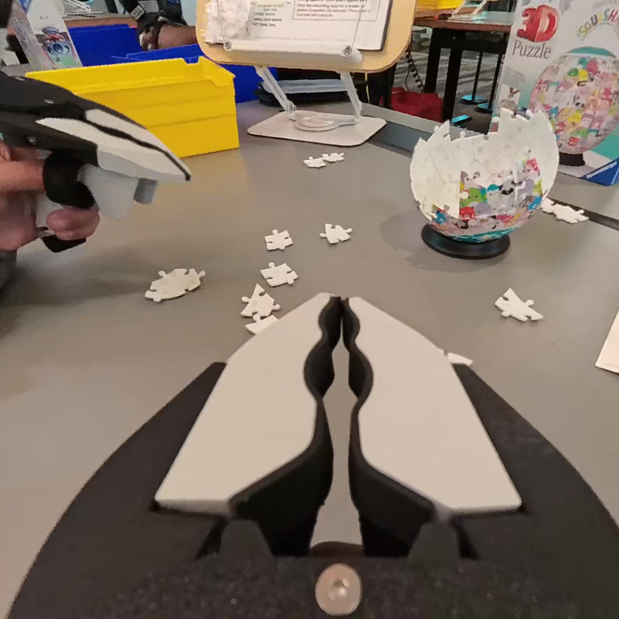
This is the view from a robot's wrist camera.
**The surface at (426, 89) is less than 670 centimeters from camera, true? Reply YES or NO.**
YES

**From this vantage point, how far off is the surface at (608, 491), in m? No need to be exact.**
0.18 meters

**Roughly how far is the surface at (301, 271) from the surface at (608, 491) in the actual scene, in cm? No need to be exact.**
28 centimeters

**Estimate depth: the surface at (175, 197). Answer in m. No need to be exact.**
0.52 meters

